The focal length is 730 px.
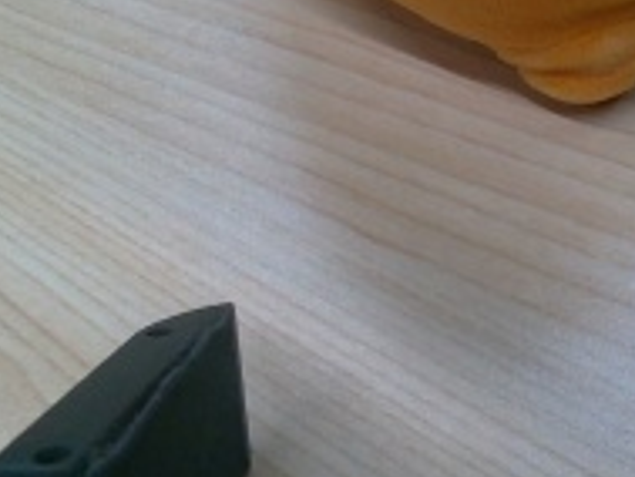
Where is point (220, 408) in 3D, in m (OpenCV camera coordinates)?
(-0.010, 0.019, 0.083)

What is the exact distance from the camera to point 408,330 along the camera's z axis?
11.1 centimetres

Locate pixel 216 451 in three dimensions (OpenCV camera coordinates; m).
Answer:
(-0.011, 0.023, 0.082)

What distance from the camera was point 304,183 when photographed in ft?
0.43

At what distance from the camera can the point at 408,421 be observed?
4.08 inches

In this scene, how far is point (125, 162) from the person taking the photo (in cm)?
14.0

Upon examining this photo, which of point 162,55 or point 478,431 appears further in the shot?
point 162,55

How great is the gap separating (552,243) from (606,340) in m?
0.02

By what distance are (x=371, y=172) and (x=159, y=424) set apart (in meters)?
0.07

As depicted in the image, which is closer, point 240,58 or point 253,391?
point 253,391

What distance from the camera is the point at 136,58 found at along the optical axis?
154mm

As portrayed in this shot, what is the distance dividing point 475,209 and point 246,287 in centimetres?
3.9

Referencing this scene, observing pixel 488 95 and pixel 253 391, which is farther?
pixel 488 95

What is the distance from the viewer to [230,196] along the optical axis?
0.13 meters

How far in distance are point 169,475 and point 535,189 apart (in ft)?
0.25

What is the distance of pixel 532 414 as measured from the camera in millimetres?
100

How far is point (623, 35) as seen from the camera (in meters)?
0.11

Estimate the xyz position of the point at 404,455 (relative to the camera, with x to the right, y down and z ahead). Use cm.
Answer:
(1.2, 3.0, 10.1)

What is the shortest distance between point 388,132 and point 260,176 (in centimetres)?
2.4

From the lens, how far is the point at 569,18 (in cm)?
11.0

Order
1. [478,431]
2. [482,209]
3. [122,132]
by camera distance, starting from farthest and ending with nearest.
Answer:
1. [122,132]
2. [482,209]
3. [478,431]

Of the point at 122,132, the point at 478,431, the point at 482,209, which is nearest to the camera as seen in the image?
the point at 478,431
